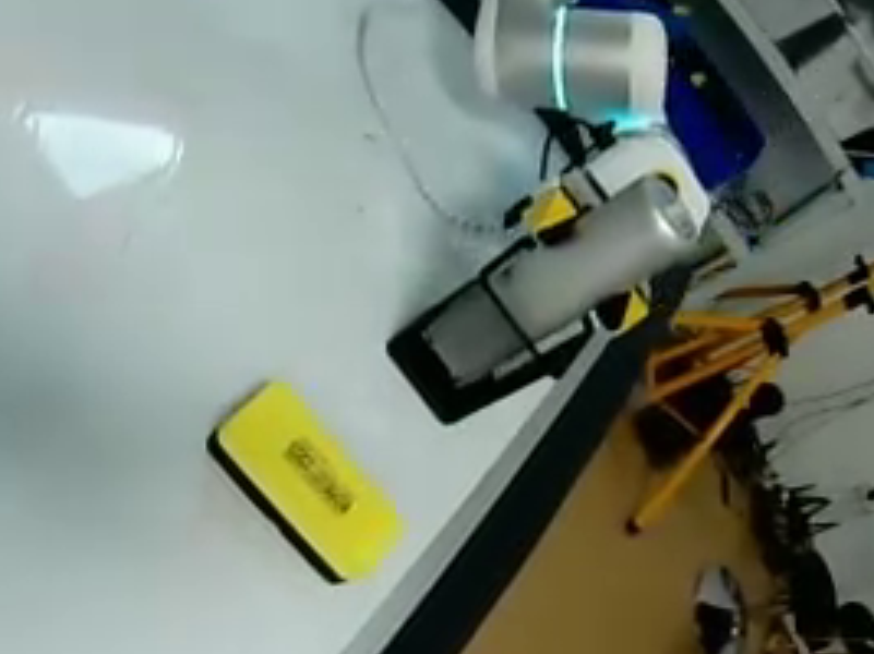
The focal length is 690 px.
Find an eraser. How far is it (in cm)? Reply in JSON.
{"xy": [306, 482], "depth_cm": 35.7}
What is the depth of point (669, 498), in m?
1.919
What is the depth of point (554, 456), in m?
0.535
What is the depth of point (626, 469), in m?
2.032
